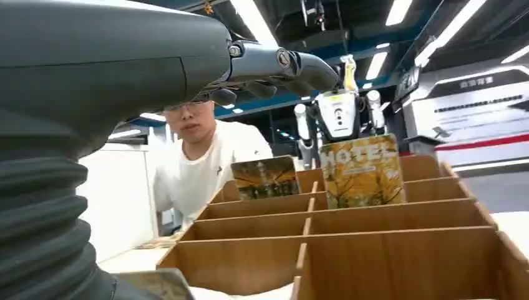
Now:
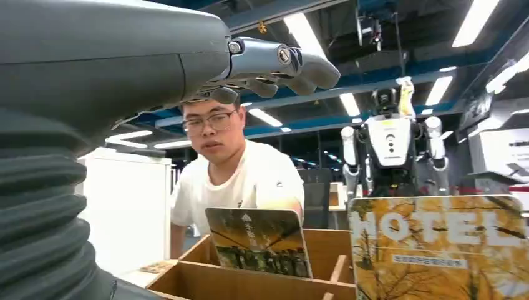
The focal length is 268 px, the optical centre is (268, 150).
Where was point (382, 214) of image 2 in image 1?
[337, 151]
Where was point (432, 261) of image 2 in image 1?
[361, 169]
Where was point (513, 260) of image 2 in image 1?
[392, 162]
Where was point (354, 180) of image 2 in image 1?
[309, 153]
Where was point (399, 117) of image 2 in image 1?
[345, 92]
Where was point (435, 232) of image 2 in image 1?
[361, 155]
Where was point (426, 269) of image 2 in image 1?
[359, 174]
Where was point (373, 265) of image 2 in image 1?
[334, 178]
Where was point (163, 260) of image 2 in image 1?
[153, 239]
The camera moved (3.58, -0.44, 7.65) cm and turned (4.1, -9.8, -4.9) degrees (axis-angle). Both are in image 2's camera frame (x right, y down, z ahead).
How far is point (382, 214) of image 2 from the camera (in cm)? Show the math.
Match in image 1: (337, 151)
Lens distortion: small
Without the rotation = (337, 151) rotated by (-4.1, 9.8, 4.9) degrees = (388, 179)
Parallax in y = 179 − 214 = -35 px
Pixels from centre = 179 − 150 = 29 px
Depth = (focal length × move down − pixels from centre × move ahead) / parallax = (268 × (-0.44) − 29 × 7.65) / (-35) = (-117.92 − 221.85) / (-35) = -339.77 / (-35) = 9.7 cm
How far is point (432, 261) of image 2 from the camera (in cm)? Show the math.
Match in image 1: (361, 169)
Lens distortion: small
Without the rotation = (361, 169) rotated by (-4.1, 9.8, 4.9) degrees = (414, 201)
Parallax in y = 201 − 261 = -60 px
Pixels from centre = 201 − 150 = 51 px
Depth = (focal length × move down − pixels from centre × move ahead) / parallax = (268 × (-0.44) − 51 × 7.65) / (-60) = (-117.92 − 390.15) / (-60) = -508.07 / (-60) = 8.5 cm
